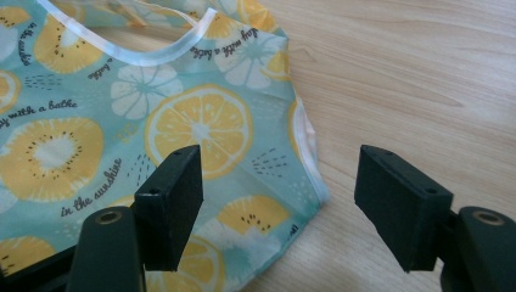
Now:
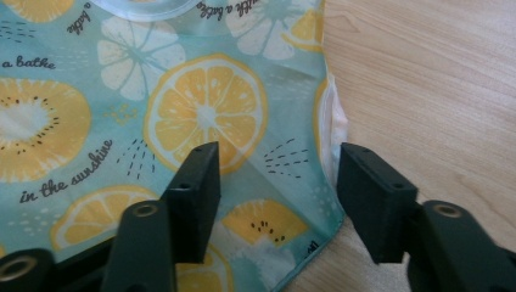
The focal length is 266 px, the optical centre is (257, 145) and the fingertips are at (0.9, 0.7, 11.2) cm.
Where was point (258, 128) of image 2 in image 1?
[246, 140]
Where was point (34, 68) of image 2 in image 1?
[62, 109]
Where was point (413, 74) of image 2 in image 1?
[361, 92]
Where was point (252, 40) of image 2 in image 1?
[237, 74]
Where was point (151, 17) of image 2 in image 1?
[156, 62]
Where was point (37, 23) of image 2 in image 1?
[63, 74]
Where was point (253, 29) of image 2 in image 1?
[237, 66]
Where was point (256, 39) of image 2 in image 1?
[240, 73]
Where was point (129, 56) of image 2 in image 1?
[137, 90]
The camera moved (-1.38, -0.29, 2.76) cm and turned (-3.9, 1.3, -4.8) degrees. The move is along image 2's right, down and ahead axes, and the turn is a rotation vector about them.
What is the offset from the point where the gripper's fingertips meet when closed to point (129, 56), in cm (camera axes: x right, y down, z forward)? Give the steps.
In image 1: (137, 90)
Lens distortion: small
With the camera's turn undone = (137, 90) rotated by (3.9, -1.3, 4.8) degrees = (133, 60)
Shift in x = 133 - 129 = 4 px, too small to triangulate
Depth by eye ≈ 12.2 cm
Right of the camera = (x - centre x) * depth / focal length = (129 - 257) * 12.2 / 266 = -5.9 cm
Down from the camera = (y - centre y) * depth / focal length = (56 - 145) * 12.2 / 266 = -4.1 cm
Offset = (right, down, depth) - fingertips = (-5.9, -4.1, 12.2) - (0.9, 0.7, 11.2) = (-6.8, -4.8, 1.0) cm
Between the fingers? no
